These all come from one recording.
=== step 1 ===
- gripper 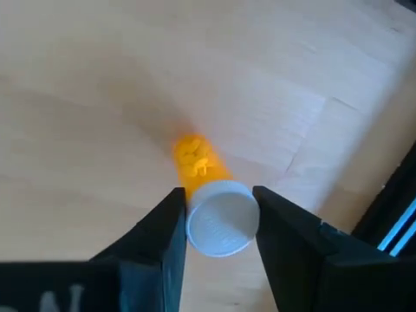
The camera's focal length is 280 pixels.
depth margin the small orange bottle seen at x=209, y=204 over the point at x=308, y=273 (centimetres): 2.1
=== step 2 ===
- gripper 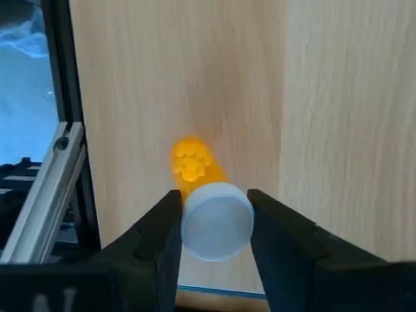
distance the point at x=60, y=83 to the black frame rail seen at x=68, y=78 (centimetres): 0.7
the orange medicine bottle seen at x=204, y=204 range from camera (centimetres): 8.7
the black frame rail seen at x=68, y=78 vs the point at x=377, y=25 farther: black frame rail seen at x=68, y=78
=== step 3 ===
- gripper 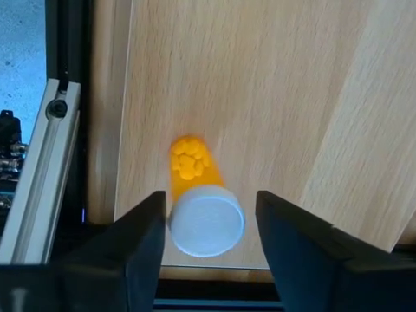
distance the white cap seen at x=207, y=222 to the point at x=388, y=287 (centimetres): 5.8
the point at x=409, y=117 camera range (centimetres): 16.4
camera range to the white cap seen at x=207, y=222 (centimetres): 9.9
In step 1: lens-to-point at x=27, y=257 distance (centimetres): 14.6
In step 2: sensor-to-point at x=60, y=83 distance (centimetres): 20.0
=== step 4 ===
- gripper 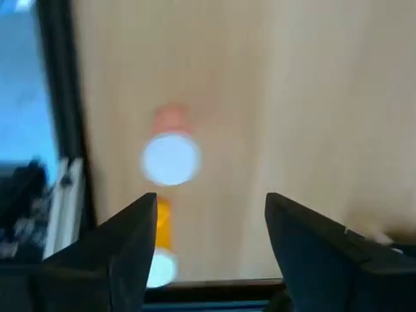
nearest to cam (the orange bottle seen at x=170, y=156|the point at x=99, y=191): orange bottle seen at x=170, y=156
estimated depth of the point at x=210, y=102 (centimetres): 18.1
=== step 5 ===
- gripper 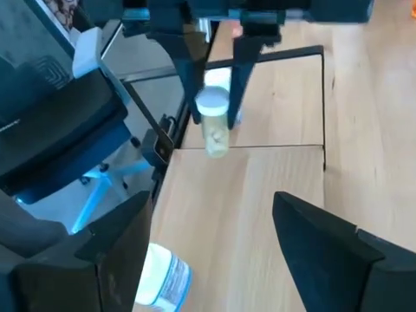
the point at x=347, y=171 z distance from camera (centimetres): 35.1
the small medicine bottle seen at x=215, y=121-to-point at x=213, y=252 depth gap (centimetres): 7.3
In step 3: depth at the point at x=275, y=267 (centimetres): 9.9
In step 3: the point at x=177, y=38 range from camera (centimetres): 12.3
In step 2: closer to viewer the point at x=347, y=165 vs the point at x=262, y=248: point at x=262, y=248
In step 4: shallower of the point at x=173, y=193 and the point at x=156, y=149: point at x=156, y=149
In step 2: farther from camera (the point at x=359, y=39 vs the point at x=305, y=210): point at x=305, y=210
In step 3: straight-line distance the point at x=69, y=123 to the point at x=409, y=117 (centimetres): 19.4
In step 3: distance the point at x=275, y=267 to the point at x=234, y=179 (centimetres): 6.7
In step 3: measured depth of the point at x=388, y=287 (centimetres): 5.1
